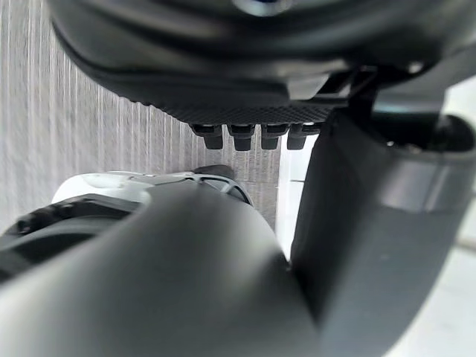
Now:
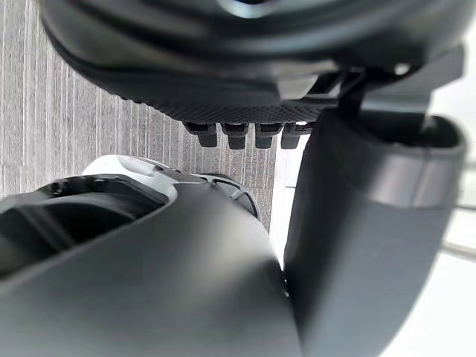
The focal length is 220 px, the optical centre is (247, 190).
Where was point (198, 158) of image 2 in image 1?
[200, 153]
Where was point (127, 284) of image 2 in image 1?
out of view
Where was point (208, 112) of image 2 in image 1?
on the gripper
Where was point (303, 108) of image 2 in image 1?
on the gripper
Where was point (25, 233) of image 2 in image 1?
out of view
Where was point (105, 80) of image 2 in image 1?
on the gripper
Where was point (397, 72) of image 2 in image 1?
moved
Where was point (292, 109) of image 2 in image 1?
on the gripper
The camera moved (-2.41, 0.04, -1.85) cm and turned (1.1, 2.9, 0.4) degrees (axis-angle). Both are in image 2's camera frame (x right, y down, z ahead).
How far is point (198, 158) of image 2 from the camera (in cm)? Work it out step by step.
Match in image 1: (200, 153)
Lens distortion: small
Corrected for the turn = (200, 153) rotated by (-1.1, -2.9, -0.4) degrees = (188, 157)
Parallax in x = 188 - 198 = -10 px
Pixels from centre = 188 - 247 = -59 px
Depth = (focal length × move right - pixels from centre × move ahead) / parallax = (220 × (-2.41) - (-59) × (-1.85)) / (-10) = (-530.2 - 109.15) / (-10) = -639.35 / (-10) = 63.9 cm
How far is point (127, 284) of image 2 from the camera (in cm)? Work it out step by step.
Match in image 1: out of view, so can't triangulate
Depth ≈ 5.6 cm
